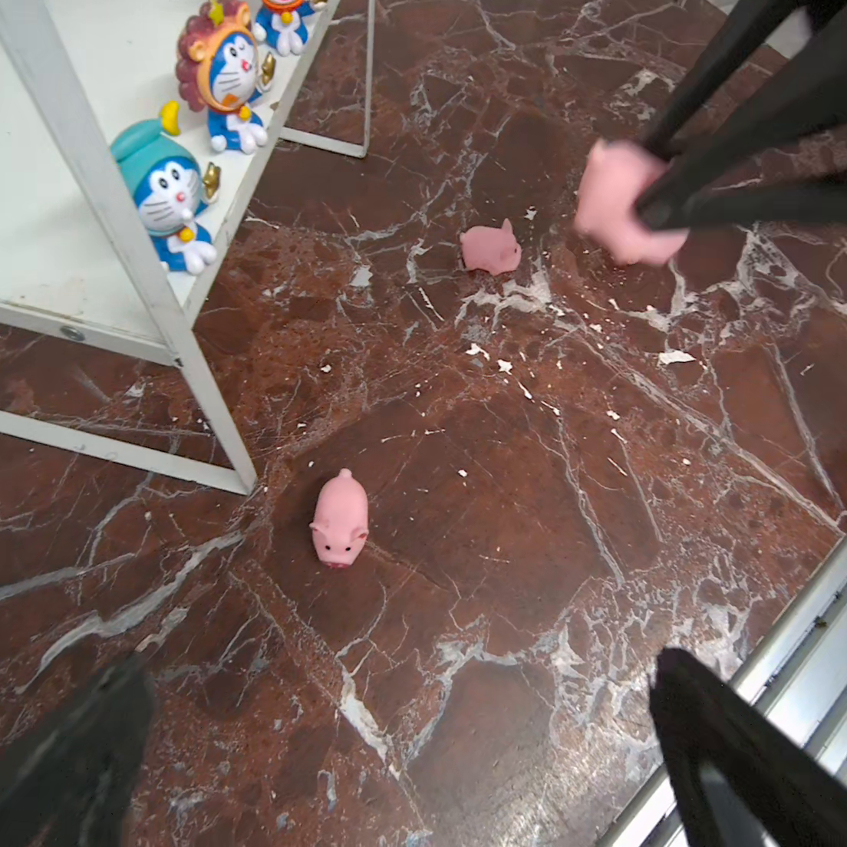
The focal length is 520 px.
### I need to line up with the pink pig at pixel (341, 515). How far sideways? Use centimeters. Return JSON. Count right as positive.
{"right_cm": -3.2}

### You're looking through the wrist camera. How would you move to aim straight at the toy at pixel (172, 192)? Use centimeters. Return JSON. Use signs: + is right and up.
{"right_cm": -6.8, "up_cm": 6.6}

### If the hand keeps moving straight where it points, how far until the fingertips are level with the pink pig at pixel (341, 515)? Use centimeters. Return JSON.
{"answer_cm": 17.0}

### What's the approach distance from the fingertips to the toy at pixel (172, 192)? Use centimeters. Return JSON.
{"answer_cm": 10.4}

